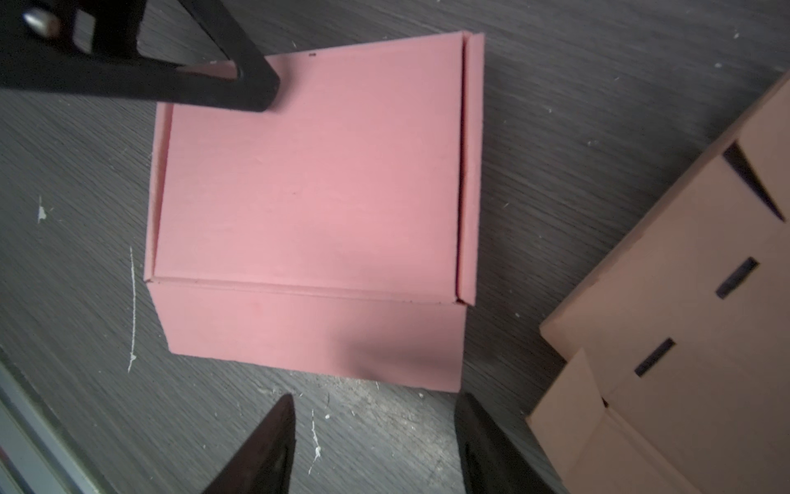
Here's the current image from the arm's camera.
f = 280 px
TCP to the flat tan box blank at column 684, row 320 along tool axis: 3.1 cm
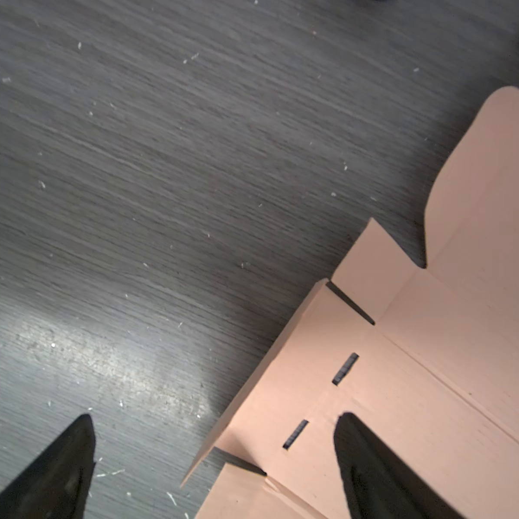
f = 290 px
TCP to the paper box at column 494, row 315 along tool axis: 6.7 cm
